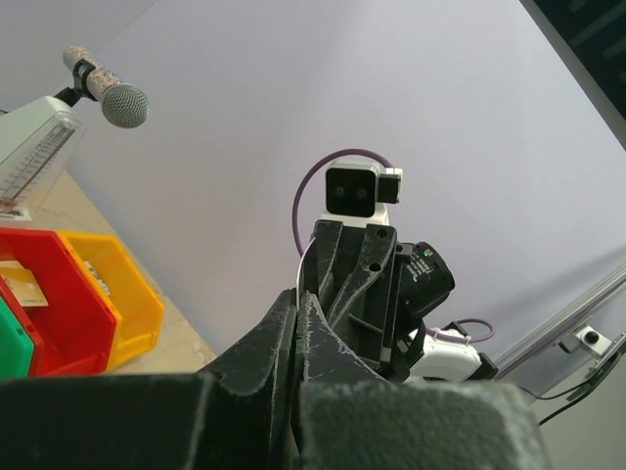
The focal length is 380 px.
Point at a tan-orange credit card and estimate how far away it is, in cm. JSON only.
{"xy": [21, 279], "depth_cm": 43.5}
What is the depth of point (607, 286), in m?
0.74
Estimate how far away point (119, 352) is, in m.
0.48
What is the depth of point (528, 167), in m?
0.76
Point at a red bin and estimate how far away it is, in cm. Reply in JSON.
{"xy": [70, 332], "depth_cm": 44.9}
